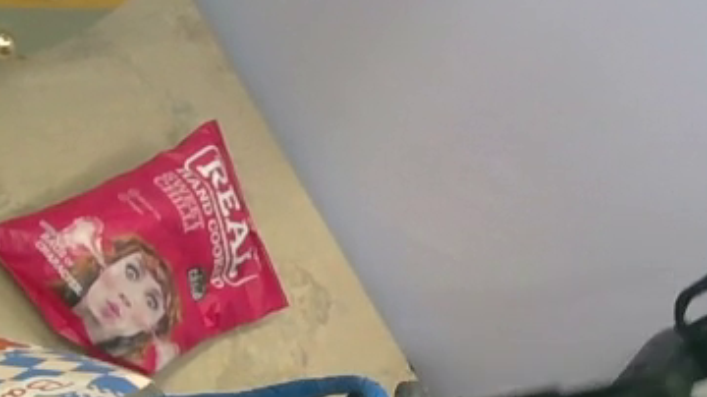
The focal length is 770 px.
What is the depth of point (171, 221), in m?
0.65
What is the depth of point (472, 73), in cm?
89.0
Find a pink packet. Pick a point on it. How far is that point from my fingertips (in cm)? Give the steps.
Where the fingertips would meet: pixel (389, 394), depth ≈ 14.8 cm
Pink packet: pixel (150, 264), depth ≈ 61.7 cm
Ahead = object depth - fingertip depth = 61.7 - 14.8 = 46.9 cm
Right of the fingertips ≈ -22.0 cm
Down from the fingertips ≈ -2.6 cm
Total distance = √(ahead² + right² + down²) = √(46.9² + (-22.0)² + (-2.6)²) = 51.9 cm
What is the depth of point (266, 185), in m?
0.90
